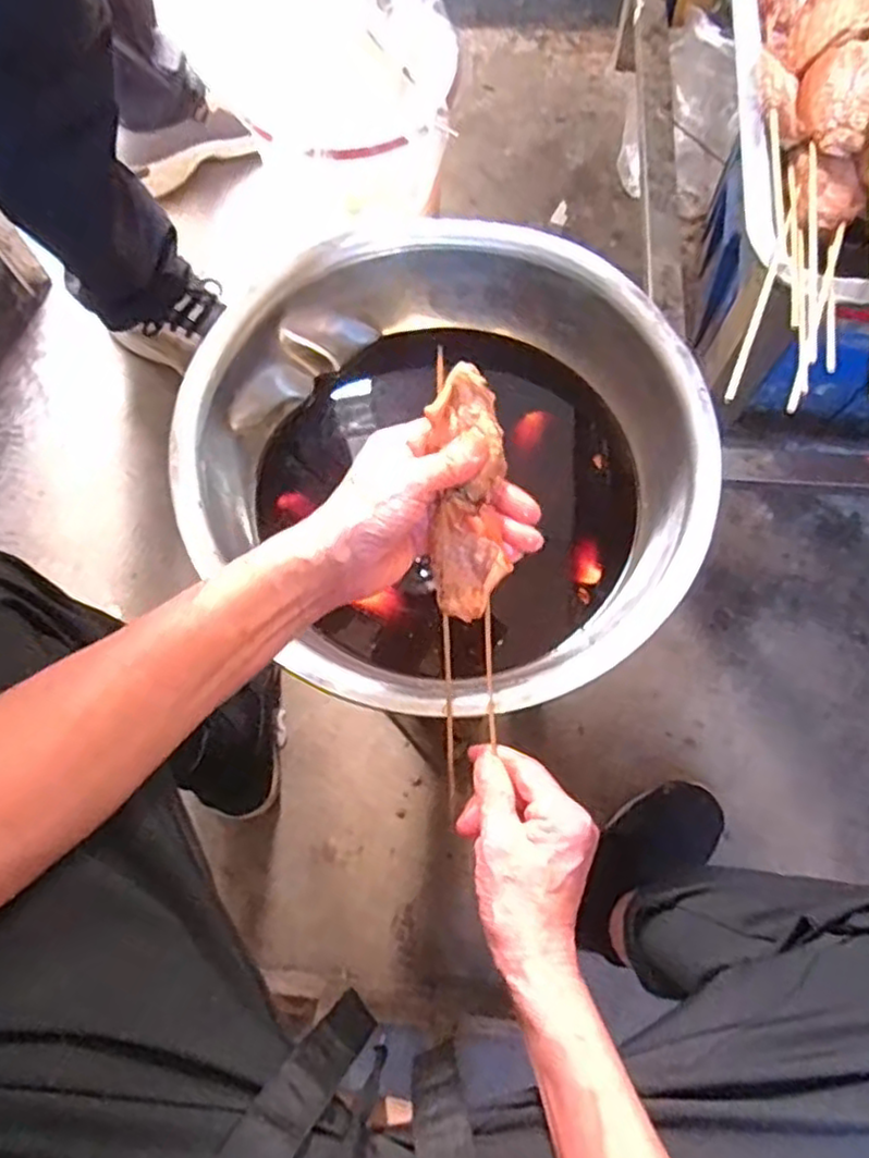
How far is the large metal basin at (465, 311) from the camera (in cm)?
56.3
